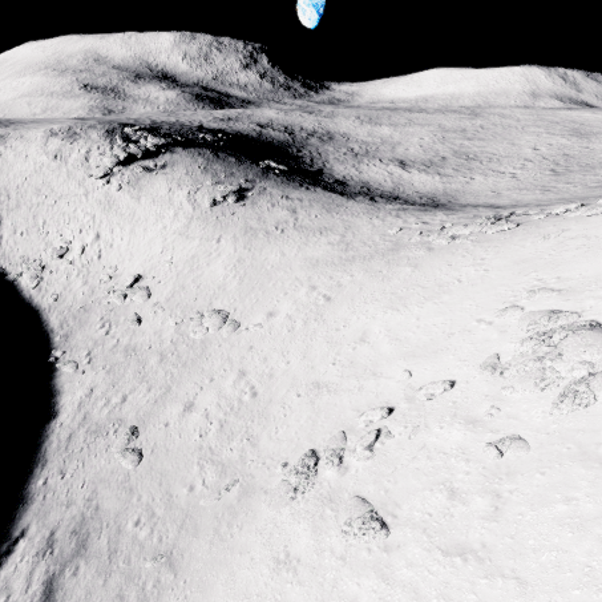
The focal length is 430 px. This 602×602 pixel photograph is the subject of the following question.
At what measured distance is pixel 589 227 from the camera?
19.4 m

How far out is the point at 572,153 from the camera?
59284 millimetres

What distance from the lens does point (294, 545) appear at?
461 inches

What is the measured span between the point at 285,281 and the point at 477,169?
41016mm

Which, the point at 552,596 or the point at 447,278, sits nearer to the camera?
the point at 552,596

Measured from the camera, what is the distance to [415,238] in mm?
28562

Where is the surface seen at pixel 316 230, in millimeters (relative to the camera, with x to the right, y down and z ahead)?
(1267, -5871, 36428)

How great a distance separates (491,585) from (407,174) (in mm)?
56006

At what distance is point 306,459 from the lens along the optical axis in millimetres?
14678

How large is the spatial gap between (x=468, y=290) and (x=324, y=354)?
7.23 metres

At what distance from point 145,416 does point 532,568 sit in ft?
62.9

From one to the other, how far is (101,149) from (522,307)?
46652 mm

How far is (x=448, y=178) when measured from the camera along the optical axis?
5625cm

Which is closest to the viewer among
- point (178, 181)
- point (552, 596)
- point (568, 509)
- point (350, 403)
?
point (552, 596)

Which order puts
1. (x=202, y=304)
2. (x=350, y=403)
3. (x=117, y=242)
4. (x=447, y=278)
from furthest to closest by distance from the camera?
1. (x=117, y=242)
2. (x=202, y=304)
3. (x=447, y=278)
4. (x=350, y=403)

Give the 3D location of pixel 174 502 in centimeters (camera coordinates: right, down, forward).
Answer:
(-491, 784, 1584)

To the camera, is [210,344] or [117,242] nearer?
[210,344]

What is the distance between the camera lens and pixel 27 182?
43.3 m

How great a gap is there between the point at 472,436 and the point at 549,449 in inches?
84.5

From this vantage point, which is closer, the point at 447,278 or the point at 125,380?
the point at 447,278

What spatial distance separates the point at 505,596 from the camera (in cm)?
776

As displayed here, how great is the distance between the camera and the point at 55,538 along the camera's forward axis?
51.5ft

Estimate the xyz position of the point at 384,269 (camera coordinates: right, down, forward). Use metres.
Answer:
(5.07, -1.90, 26.50)
